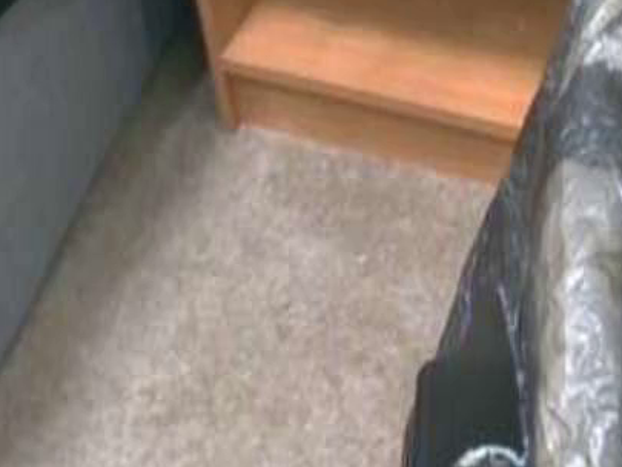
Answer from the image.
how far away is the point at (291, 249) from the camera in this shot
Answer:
69.3 cm
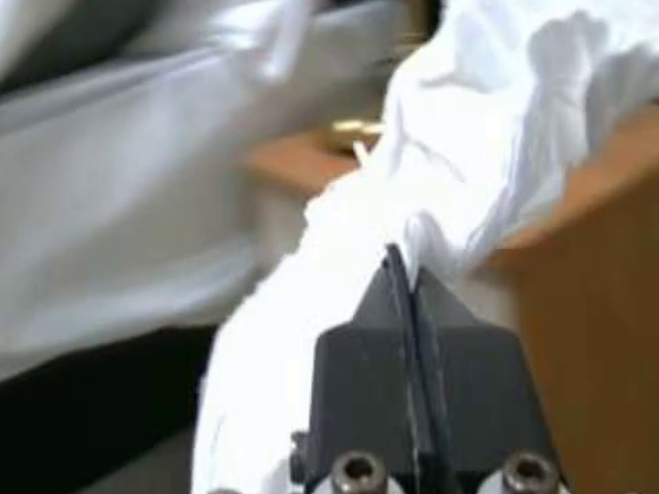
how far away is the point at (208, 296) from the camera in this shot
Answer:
75.7 cm
